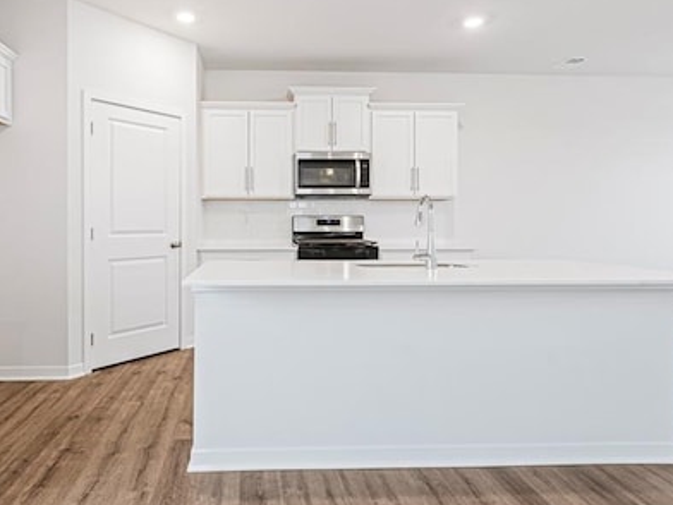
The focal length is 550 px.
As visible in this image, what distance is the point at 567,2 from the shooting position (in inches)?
154

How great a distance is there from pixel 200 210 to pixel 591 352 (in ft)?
11.2

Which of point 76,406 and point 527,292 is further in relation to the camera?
point 76,406

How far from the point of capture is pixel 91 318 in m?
3.82

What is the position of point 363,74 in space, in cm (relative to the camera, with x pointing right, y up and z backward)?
(26, 183, -559)

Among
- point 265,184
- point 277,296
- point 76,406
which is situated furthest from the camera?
point 265,184

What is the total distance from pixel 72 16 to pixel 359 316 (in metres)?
2.93

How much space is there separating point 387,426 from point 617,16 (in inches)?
139

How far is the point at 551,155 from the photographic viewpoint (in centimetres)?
596

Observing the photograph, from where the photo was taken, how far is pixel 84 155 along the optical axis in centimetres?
371

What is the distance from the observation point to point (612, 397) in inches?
108

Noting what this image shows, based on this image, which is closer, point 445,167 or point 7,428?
point 7,428

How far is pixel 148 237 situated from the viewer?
13.8 ft

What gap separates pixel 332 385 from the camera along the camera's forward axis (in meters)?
2.53

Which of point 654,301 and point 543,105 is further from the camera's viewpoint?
point 543,105

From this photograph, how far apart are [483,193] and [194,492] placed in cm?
446

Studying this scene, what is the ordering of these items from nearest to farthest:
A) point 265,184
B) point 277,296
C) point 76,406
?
1. point 277,296
2. point 76,406
3. point 265,184

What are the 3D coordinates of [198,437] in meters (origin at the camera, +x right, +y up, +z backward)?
(-0.63, -0.82, -2.46)

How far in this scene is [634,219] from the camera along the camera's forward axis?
614cm

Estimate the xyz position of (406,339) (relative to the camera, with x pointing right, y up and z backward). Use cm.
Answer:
(30, -39, -257)

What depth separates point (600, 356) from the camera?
2.72m

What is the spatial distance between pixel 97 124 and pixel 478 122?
3808 mm

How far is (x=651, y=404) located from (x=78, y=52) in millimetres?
3978
